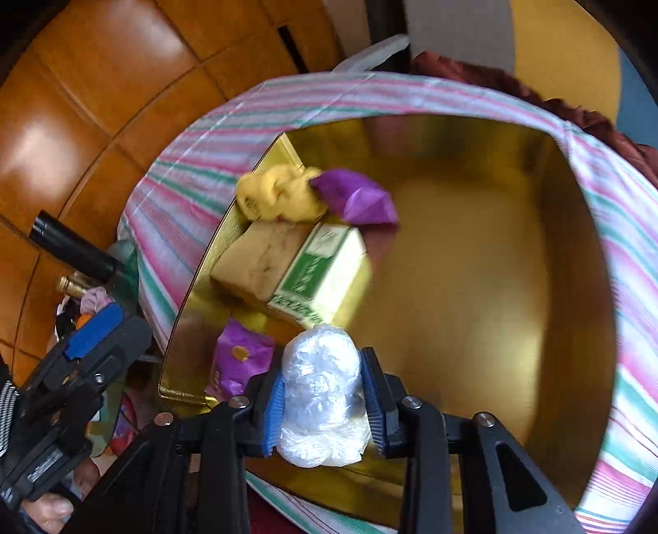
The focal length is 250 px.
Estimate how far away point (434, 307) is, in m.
0.16
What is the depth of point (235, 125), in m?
0.43
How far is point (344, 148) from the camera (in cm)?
23.4
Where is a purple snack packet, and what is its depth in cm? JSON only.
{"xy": [357, 199], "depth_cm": 16.6}
